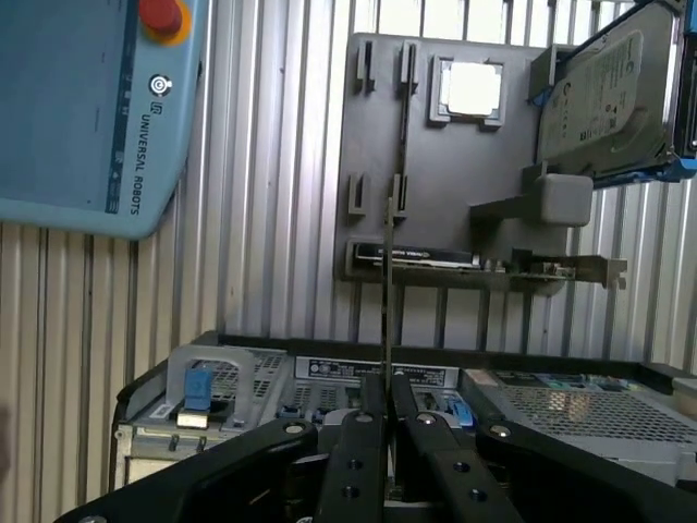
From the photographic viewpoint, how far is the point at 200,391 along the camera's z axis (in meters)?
0.223

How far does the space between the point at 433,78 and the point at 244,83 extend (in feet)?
0.539

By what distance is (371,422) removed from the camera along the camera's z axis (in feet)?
0.359

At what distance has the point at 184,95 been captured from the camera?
334 mm

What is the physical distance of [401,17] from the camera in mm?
376

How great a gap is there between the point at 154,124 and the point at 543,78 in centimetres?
31.5

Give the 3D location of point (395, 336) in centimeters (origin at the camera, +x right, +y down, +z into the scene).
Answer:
(4.4, 6.3, 39.1)

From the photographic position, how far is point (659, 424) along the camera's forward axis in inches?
10.94

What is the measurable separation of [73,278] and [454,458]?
39.4 centimetres

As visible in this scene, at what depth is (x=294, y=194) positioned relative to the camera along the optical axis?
38.2cm

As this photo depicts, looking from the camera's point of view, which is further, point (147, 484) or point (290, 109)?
point (290, 109)

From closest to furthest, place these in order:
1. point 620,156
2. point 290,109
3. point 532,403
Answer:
point 620,156 < point 532,403 < point 290,109

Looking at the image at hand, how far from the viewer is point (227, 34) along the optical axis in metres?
0.373

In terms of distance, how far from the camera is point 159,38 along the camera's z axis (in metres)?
0.330

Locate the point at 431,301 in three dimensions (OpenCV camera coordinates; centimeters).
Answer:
(7.7, 3.2, 39.1)

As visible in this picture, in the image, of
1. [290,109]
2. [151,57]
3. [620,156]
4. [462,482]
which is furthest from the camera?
[290,109]

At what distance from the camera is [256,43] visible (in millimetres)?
374

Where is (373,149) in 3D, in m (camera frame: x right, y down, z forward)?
(0.022, -0.102, 0.374)

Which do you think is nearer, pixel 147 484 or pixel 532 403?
pixel 147 484

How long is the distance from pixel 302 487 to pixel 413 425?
0.101 feet

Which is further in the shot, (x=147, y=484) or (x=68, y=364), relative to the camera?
(x=68, y=364)

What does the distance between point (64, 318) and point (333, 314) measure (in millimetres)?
240

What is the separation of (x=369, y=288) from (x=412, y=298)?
0.131ft
